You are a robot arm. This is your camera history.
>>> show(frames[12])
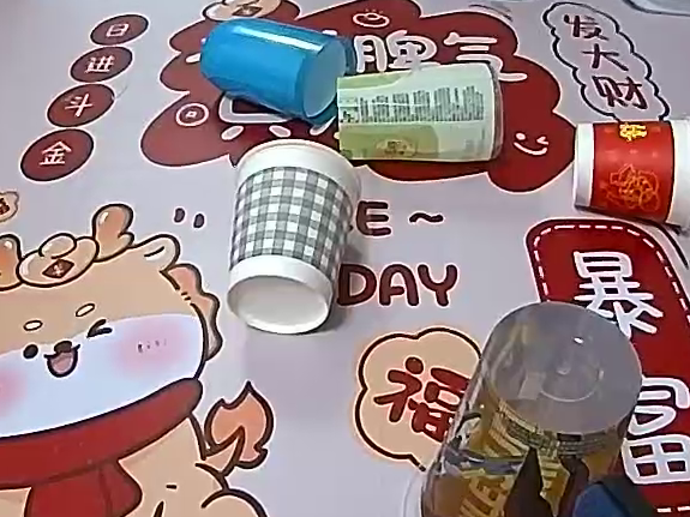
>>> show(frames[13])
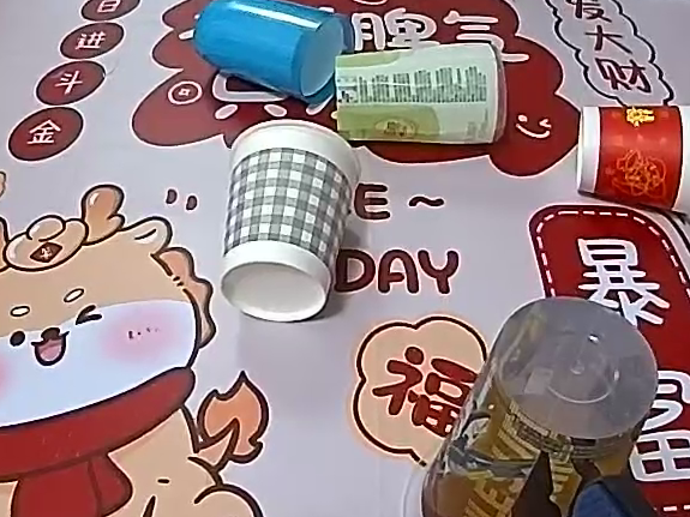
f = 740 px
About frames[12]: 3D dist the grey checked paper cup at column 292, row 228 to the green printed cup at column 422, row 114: 5.6 inches.
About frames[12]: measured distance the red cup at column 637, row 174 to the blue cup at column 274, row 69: 10.1 inches.
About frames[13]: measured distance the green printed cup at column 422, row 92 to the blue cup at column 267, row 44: 4.6 inches.
